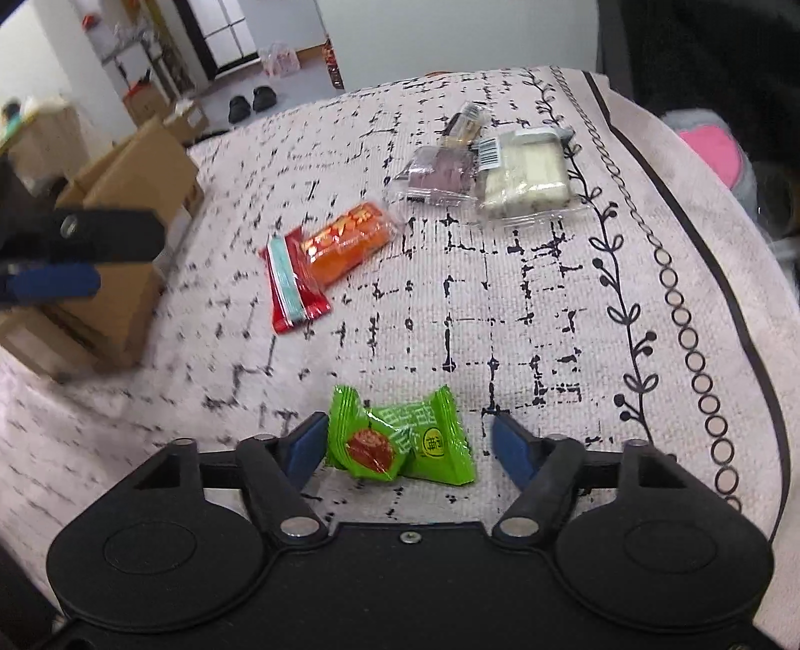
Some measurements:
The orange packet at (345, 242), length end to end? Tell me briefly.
Around 5.3 centimeters long.
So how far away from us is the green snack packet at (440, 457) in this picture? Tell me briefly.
The camera is 13.1 centimeters from the green snack packet at (440, 457).
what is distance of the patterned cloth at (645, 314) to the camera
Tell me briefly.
Somewhere near 14.8 centimeters.
